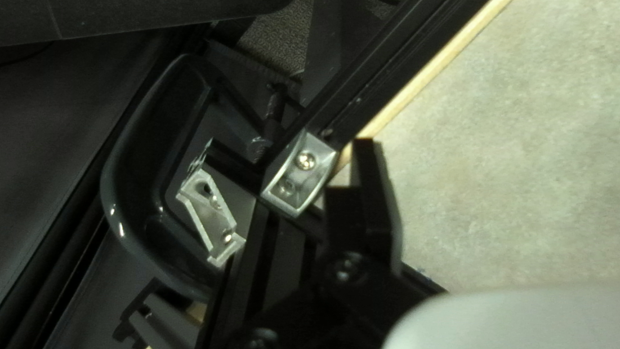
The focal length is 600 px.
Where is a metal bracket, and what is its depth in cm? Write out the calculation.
Position in the image: (302, 167)
Endpoints: (275, 207), (322, 141)
Apparent span = sqrt((322 - 275)^2 + (207 - 141)^2) = 81 px
True span: about 3.5 cm
Distance from the camera = focal length * true span / apparent span = 600 * 3.5 / 81 = 25.9 cm
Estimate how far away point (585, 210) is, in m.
0.269
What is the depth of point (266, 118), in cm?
42.1
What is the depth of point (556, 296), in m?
0.080
